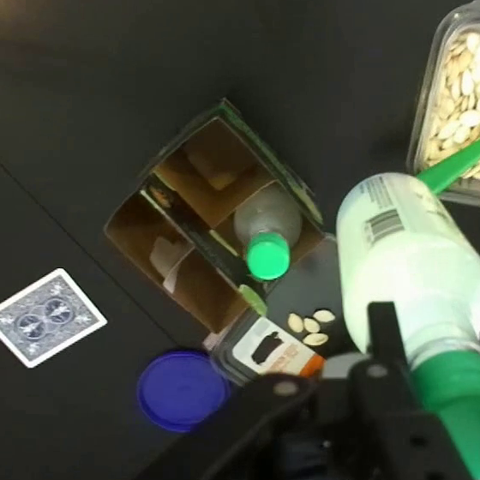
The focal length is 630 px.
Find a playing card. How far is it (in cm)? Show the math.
Location: (47, 316)
Endpoints: (4, 343), (84, 294)
Size in the image = √((84 - 4)² + (343 - 294)²) = 94 px
True size ≈ 8.9 cm
Depth = focal length × true size / size in the image = 630 × 8.9 / 94 = 59.6 cm
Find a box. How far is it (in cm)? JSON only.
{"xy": [153, 231], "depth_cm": 45.4}
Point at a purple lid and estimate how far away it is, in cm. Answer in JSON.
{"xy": [180, 385], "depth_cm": 59.6}
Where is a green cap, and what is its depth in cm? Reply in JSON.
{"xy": [466, 396], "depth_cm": 13.2}
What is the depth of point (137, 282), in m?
0.557
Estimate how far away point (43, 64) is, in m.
0.480
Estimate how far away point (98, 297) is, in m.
0.559
